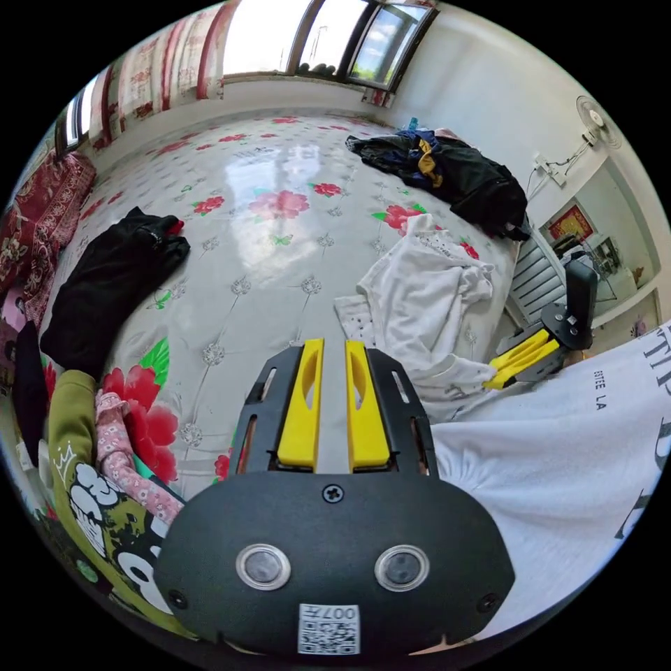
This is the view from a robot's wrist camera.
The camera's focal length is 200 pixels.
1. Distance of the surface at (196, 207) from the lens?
about 41.4 centimeters
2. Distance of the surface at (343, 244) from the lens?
about 44.9 centimeters
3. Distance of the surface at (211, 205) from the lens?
about 42.8 centimeters
